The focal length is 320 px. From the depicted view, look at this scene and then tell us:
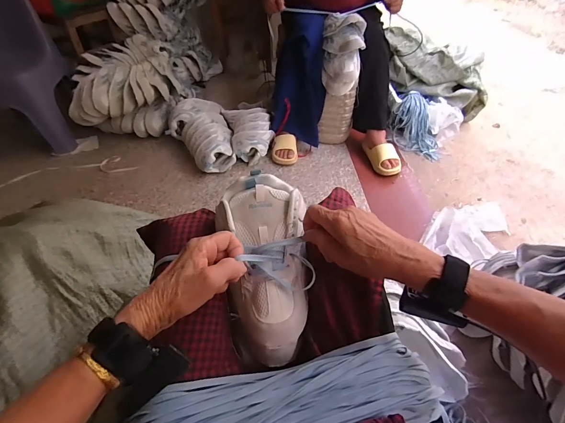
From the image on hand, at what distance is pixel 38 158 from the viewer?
52.45 inches

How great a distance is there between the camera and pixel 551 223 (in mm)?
1124

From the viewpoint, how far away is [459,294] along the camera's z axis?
1.024ft

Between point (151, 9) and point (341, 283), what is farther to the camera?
point (151, 9)

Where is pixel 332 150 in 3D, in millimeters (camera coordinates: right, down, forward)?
(213, -257, 1348)

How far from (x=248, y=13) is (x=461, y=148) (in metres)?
1.235

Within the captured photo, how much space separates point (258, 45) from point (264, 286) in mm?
1654

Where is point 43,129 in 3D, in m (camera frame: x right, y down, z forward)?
(-0.985, -0.338, 1.307)

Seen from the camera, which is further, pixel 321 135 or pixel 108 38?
pixel 108 38

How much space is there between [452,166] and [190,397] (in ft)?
4.377

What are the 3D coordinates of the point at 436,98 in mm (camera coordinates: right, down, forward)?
(678, -498, 1397)

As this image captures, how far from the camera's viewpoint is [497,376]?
0.689m

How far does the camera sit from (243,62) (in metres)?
1.813

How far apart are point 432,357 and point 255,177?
1.934 feet

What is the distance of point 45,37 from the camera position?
129.7 cm

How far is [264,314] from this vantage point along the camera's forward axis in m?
0.386

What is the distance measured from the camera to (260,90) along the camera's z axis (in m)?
1.559

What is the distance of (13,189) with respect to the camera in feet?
3.916

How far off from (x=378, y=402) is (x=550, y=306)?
0.187m

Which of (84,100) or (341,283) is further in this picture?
(84,100)

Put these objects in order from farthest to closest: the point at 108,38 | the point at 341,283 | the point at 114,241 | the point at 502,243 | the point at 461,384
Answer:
the point at 108,38 > the point at 502,243 > the point at 114,241 > the point at 461,384 > the point at 341,283

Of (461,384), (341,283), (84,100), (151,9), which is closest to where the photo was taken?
(341,283)

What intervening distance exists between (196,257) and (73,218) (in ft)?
1.769
